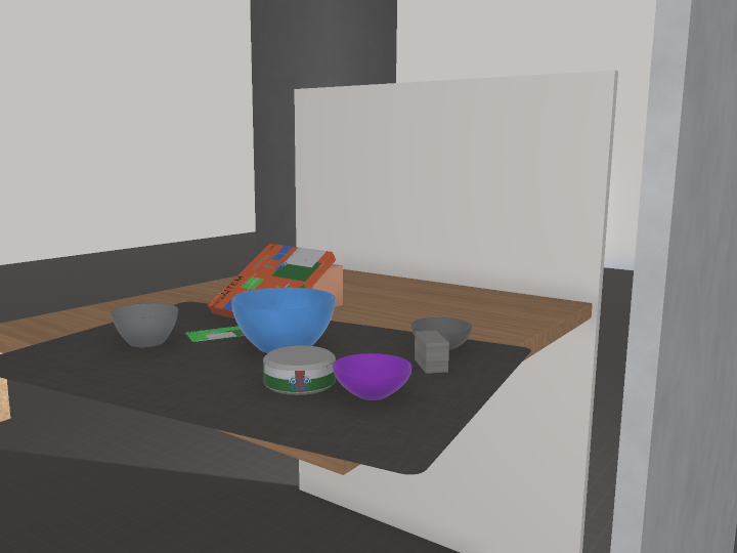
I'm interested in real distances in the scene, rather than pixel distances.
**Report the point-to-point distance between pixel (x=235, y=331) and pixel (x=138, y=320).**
158mm

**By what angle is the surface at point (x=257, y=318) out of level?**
80°

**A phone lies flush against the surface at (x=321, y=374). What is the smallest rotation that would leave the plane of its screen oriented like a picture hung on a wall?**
0°

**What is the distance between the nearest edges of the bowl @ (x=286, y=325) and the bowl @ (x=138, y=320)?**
85mm

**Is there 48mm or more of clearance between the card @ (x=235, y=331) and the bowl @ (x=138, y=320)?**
No

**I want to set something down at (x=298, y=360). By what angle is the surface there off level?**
1°

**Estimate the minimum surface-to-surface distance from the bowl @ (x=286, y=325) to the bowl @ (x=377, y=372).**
109mm

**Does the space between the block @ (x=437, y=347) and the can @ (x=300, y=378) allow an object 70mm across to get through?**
Yes

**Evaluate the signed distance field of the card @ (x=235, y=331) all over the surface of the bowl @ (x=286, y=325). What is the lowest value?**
37mm

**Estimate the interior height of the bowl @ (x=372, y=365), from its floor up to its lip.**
30mm

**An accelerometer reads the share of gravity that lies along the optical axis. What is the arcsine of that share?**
11°

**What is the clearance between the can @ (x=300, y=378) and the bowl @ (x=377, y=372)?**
7mm

